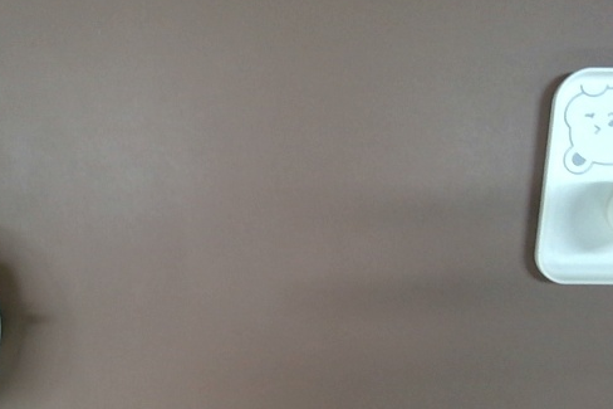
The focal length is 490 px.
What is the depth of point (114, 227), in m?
0.540
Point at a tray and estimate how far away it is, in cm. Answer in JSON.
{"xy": [575, 249], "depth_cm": 52.7}
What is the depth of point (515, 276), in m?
0.537
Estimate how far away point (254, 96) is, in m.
0.511
